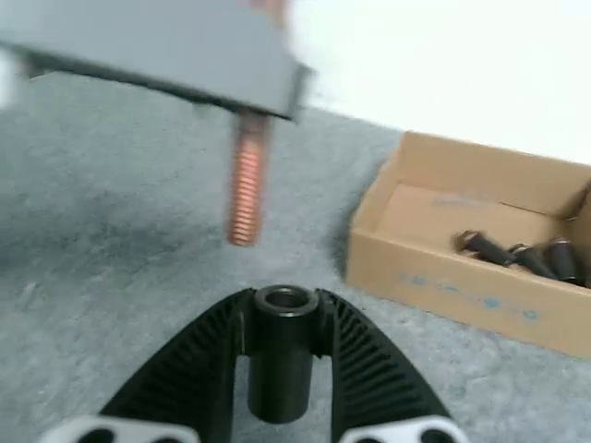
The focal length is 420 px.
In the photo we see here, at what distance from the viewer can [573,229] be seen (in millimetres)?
323

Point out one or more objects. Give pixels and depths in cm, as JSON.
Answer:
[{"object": "black sleeve", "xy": [282, 355], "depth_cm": 11.1}]

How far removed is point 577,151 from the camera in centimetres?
40.4

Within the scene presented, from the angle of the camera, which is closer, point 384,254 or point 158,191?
point 384,254

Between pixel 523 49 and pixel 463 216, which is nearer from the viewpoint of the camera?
pixel 463 216

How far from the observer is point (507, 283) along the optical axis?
230 mm

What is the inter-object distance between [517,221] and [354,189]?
0.451 feet

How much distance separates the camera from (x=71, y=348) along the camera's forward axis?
24.1 cm

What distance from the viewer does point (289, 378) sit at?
0.370ft

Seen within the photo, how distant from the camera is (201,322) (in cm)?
10.5

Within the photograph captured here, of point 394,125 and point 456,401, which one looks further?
point 394,125

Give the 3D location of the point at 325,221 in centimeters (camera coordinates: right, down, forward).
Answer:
(1.7, 0.0, 33.9)

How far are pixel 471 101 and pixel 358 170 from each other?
0.466 ft

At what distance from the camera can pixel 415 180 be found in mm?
379

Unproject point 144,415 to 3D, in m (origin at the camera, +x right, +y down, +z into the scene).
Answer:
(-0.029, 0.035, 0.075)

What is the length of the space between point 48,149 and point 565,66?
0.51m

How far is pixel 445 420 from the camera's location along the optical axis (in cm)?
7.5

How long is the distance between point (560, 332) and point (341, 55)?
1.213 ft
